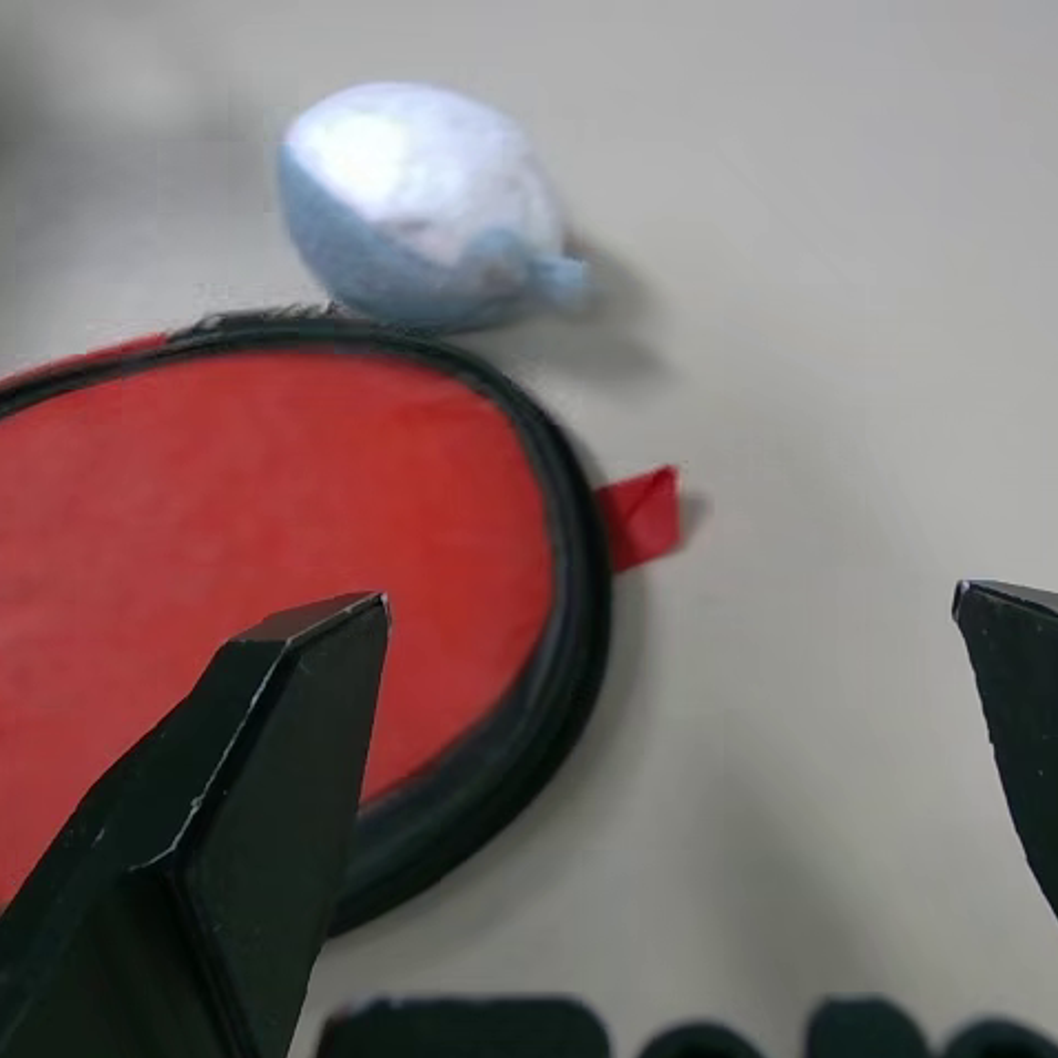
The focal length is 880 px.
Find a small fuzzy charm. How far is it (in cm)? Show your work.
Position in the image: (421, 211)
Endpoints: (292, 236), (544, 177)
Span in pixels = sqrt((544 - 292)^2 + (236 - 177)^2) = 259 px
Real span ≈ 6.8 cm
Distance from the camera = focal length * real span / span in pixels = 880 * 6.8 / 259 = 23.1 cm
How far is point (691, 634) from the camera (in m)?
0.20
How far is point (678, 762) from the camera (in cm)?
18.2
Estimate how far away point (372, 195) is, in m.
0.21
